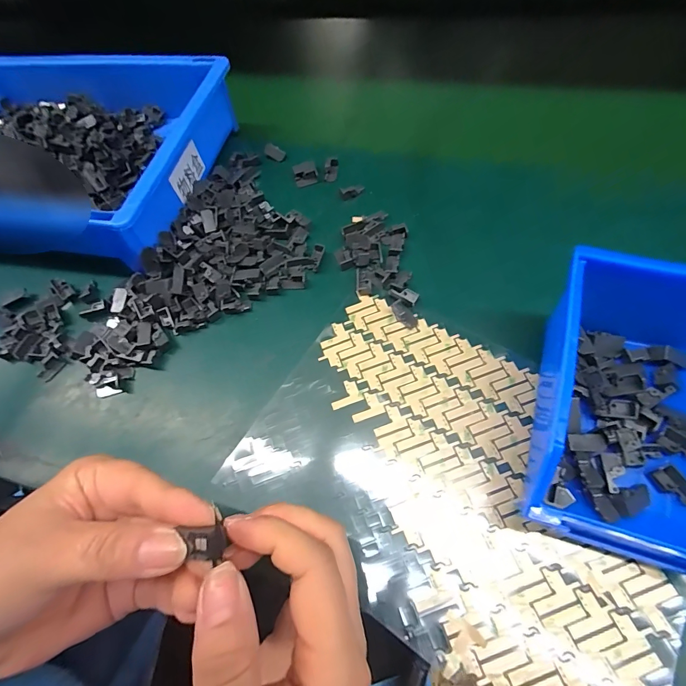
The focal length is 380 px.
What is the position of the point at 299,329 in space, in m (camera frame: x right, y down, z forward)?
(-0.034, -0.010, 0.296)

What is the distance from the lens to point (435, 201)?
1.105 feet

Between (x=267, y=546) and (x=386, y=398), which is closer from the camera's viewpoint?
(x=267, y=546)

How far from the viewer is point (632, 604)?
192 millimetres

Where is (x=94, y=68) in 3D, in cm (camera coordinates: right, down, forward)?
(-24.6, -27.2, 37.8)

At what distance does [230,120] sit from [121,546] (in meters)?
0.389

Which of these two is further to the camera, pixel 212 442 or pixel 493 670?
pixel 212 442

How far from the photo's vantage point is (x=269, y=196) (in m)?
0.352

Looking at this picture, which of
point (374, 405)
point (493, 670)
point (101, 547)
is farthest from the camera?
point (374, 405)

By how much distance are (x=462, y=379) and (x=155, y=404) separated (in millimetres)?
222

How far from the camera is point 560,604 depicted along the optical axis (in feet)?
0.643

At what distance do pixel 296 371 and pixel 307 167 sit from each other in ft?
0.661

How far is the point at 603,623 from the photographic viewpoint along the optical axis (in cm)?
19.0

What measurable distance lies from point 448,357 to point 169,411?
0.205 metres

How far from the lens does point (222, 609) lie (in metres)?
0.123

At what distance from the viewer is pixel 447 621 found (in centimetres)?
19.9

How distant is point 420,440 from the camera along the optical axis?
245 millimetres

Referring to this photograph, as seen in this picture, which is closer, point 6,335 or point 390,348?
point 390,348

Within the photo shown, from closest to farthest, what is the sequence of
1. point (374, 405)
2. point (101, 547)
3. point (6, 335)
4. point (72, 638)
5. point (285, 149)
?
point (101, 547) → point (72, 638) → point (374, 405) → point (6, 335) → point (285, 149)

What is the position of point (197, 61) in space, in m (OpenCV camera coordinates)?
(-0.135, -0.263, 0.356)

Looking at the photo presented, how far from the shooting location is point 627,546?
18.9 centimetres

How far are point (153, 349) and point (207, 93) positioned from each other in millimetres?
230

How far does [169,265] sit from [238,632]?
0.268 meters
